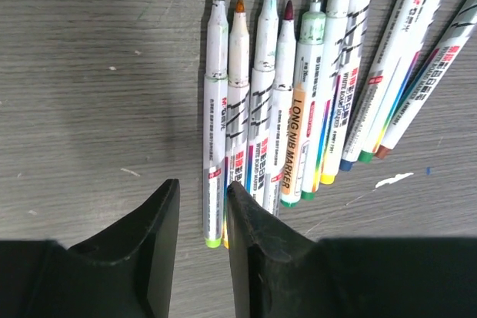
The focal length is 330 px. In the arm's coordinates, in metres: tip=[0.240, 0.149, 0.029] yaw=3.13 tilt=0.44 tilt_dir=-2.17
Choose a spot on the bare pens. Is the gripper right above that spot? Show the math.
Bare pens: pixel (286, 113)
Spot straight below the gripper: (191, 165)
Offset right in the picture ≈ 0.044 m
Offset up in the picture ≈ 0.027 m
Picture right, in the arm's axes = (cos(yaw), sin(yaw)) = (cos(3.13), sin(3.13)) = (-1.000, 0.012)
Picture up, in the arm's axes = (-sin(yaw), cos(yaw)) = (-0.012, -1.000)
Move = offset right × picture right + offset up × picture up = 0.044 × (-1.000, 0.012) + 0.027 × (-0.012, -1.000) = (-0.044, -0.026) m
New position = tip + move = (0.240, 0.149) + (-0.044, -0.026) = (0.196, 0.123) m
Length of the move = √((-0.044)² + (-0.026)²) = 0.051 m
Lined up (within 0.02 m)? 0.051 ≥ 0.02, so no
